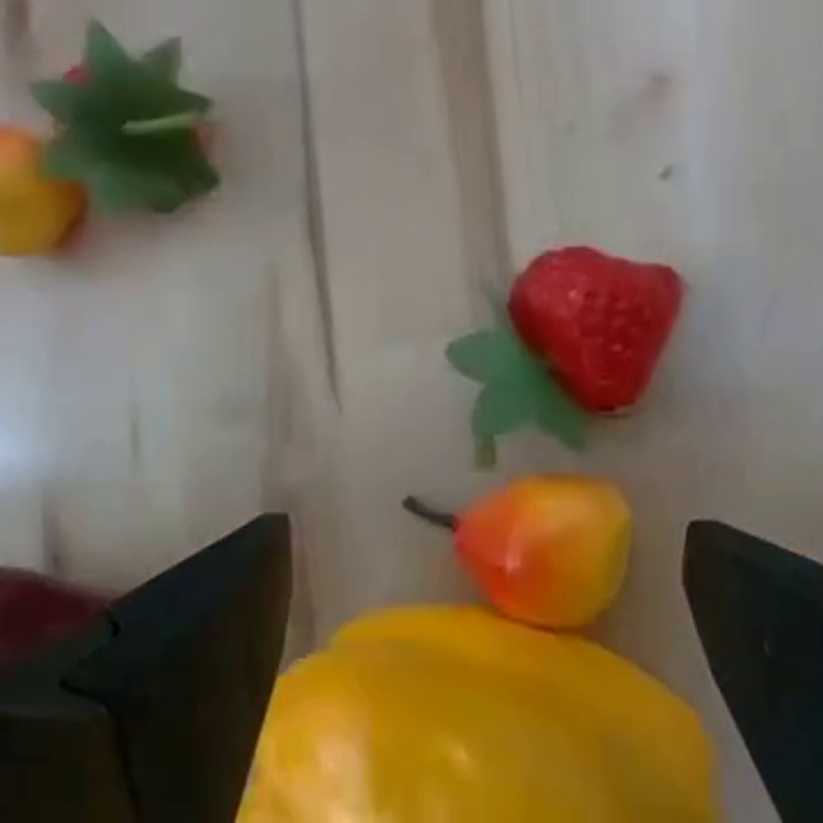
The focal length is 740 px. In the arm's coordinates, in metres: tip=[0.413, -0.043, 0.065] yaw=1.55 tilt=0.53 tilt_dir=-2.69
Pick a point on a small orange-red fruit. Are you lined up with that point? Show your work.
Small orange-red fruit: at (547, 549)
Spot straight below the gripper: (515, 540)
Offset right in the image: about 0.006 m
Offset up in the image: about -0.002 m
Image right, in the arm's axes = (cos(yaw), sin(yaw)) = (cos(1.55), sin(1.55)) = (0.021, 1.000)
Image up, in the arm's axes = (-sin(yaw), cos(yaw)) = (-1.000, 0.021)
Move = offset right * image right + offset up * image up = 0.006 * (0.021, 1.000) + (-0.002) * (-1.000, 0.021) = (0.002, 0.006) m
Target = tip + move = (0.413, -0.043) + (0.002, 0.006) = (0.415, -0.037) m
Length of the move = sqrt(0.002^2 + 0.006^2) = 0.006 m
Lined up (within 0.02 m)? 0.006 < 0.02, so yes
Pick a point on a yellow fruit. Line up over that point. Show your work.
Yellow fruit: at (474, 721)
Spot straight below the gripper: (515, 540)
Offset right in the image: about -0.002 m
Offset up in the image: about -0.024 m
Image right, in the arm's axes = (cos(yaw), sin(yaw)) = (cos(1.55), sin(1.55)) = (0.021, 1.000)
Image up, in the arm's axes = (-sin(yaw), cos(yaw)) = (-1.000, 0.021)
Move = offset right * image right + offset up * image up = -0.002 * (0.021, 1.000) + (-0.024) * (-1.000, 0.021) = (0.024, -0.003) m
Target = tip + move = (0.413, -0.043) + (0.024, -0.003) = (0.437, -0.046) m
Length of the move = sqrt(0.024^2 + (-0.003)^2) = 0.024 m
Lined up before moving (within 0.02 m)? 0.024 >= 0.02, so no
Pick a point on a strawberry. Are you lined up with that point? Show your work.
Strawberry: at (597, 325)
Spot straight below the gripper: (515, 540)
Offset right in the image: about 0.016 m
Offset up in the image: about 0.037 m
Image right, in the arm's axes = (cos(yaw), sin(yaw)) = (cos(1.55), sin(1.55)) = (0.021, 1.000)
Image up, in the arm's axes = (-sin(yaw), cos(yaw)) = (-1.000, 0.021)
Move = offset right * image right + offset up * image up = 0.016 * (0.021, 1.000) + 0.037 * (-1.000, 0.021) = (-0.037, 0.017) m
Target = tip + move = (0.413, -0.043) + (-0.037, 0.017) = (0.376, -0.026) m
Length of the move = sqrt((-0.037)^2 + 0.017^2) = 0.041 m
Lined up (within 0.02 m)? 0.041 >= 0.02, so no
